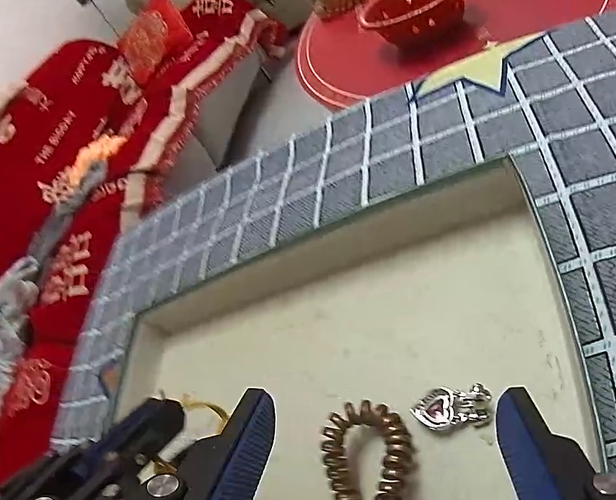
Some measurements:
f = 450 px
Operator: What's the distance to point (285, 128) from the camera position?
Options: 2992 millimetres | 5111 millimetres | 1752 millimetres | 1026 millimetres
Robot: 1752 millimetres
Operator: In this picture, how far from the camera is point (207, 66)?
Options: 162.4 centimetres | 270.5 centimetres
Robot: 162.4 centimetres
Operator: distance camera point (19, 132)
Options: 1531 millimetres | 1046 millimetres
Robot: 1531 millimetres
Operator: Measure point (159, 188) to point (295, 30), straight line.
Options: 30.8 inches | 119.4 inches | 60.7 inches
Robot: 60.7 inches
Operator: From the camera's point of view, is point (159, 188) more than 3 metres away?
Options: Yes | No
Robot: No
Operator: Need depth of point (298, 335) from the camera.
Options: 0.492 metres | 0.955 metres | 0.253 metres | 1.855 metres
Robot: 0.253 metres
